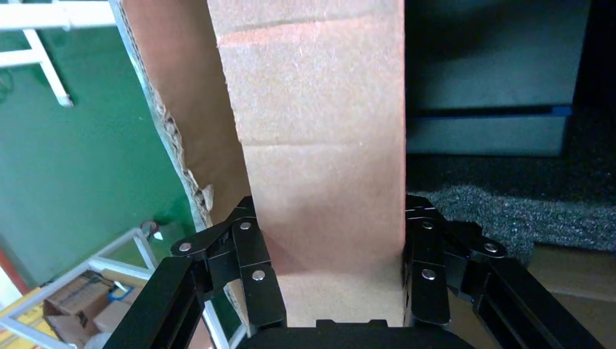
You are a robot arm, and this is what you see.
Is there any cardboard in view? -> Yes, there is.
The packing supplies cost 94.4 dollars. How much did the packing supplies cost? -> 94.4 dollars.
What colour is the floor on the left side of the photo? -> The floor on the left is green.
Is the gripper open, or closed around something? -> Closed around something.
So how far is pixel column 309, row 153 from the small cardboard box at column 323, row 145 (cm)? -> 0.6 cm.
